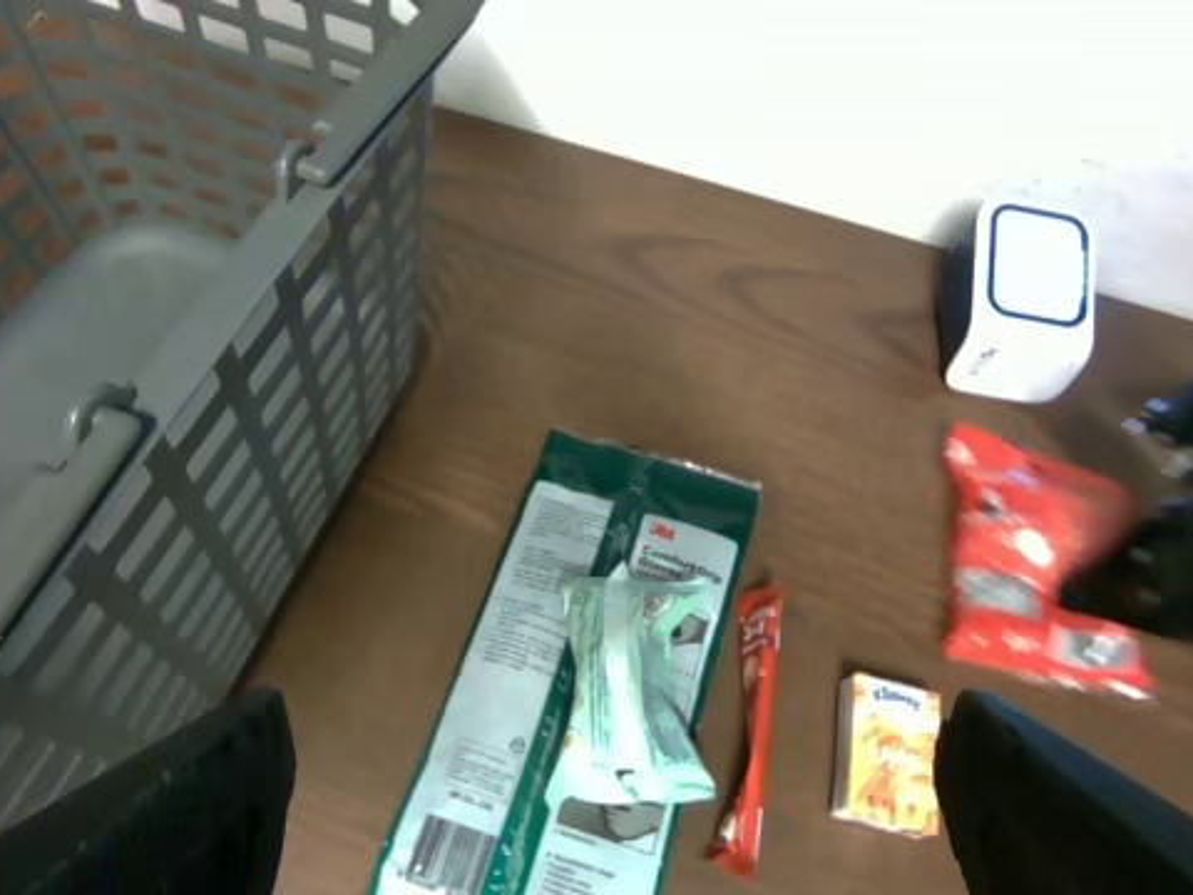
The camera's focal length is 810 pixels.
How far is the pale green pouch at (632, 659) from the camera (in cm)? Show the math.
Real size ≈ 11.0 cm
Edge pixels: (631, 805), (633, 581)
Size in pixels = √((633 − 631)² + (805 − 581)²) = 224 px
Depth = focal length × real size / size in pixels = 810 × 11.0 / 224 = 39.8 cm
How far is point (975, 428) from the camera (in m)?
0.564
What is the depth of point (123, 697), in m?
0.274
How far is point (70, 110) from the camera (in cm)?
45.3
